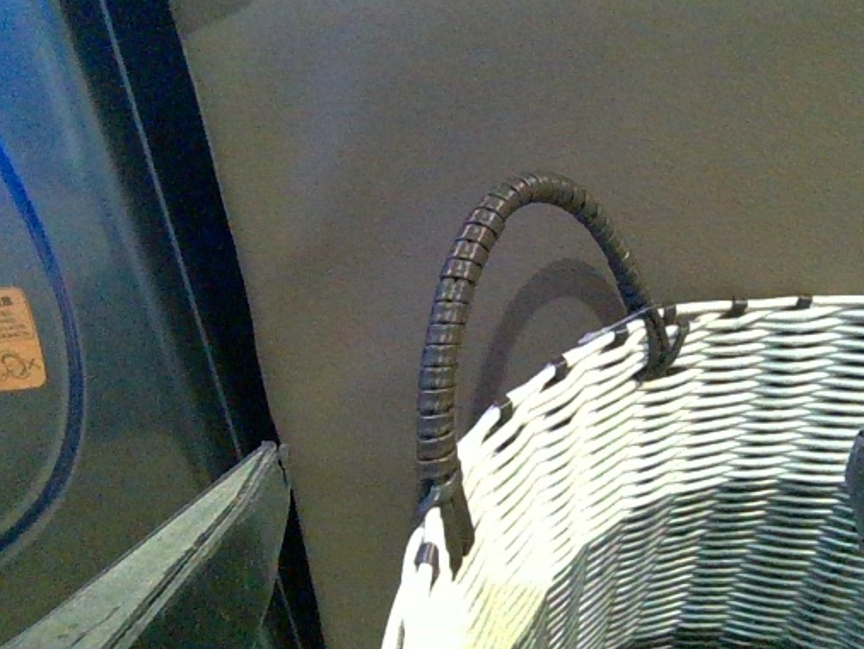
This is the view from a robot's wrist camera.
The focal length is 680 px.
1. Which side of the fingers is the woven basket at (634, 463) on, and how far over?
5.9 cm right.
2. How far ahead, along the approach direction, is the woven basket at (634, 463) from the gripper fingers?
17.1 cm.
